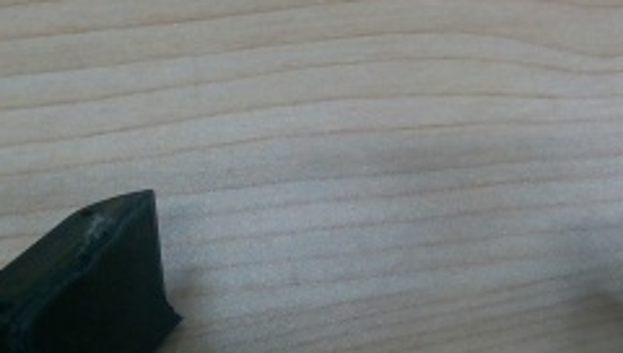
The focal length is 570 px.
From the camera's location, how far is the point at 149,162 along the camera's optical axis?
0.384 ft

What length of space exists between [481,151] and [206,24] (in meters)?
0.069

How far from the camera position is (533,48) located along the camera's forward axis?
12.6 centimetres

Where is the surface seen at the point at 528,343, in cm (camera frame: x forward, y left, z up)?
(9.5, -3.8, -2.9)

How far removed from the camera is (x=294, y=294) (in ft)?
0.335

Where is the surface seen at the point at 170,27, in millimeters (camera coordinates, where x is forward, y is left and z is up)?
(134, 32, 34)

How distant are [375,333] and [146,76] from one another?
75 millimetres

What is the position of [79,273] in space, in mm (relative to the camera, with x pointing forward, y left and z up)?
(66, 26, -11)

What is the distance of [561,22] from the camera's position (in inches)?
5.09

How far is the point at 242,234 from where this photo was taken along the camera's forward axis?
0.108m

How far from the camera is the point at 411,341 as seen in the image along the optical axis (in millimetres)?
96

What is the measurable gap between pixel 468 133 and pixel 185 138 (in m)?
0.059

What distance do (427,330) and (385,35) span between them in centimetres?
6.8

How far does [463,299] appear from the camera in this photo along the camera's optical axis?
0.099 meters

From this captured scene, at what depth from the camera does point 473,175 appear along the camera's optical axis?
0.365 feet

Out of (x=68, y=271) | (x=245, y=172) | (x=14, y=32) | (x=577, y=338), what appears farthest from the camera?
(x=14, y=32)

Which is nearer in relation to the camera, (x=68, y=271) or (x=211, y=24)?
(x=68, y=271)

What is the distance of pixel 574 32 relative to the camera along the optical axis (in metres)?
0.128

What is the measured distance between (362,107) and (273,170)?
2.3 cm

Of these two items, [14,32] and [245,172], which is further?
[14,32]

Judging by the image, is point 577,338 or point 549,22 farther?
point 549,22

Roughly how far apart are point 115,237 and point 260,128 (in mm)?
51

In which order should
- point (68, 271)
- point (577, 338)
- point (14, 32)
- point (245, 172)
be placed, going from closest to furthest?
1. point (68, 271)
2. point (577, 338)
3. point (245, 172)
4. point (14, 32)
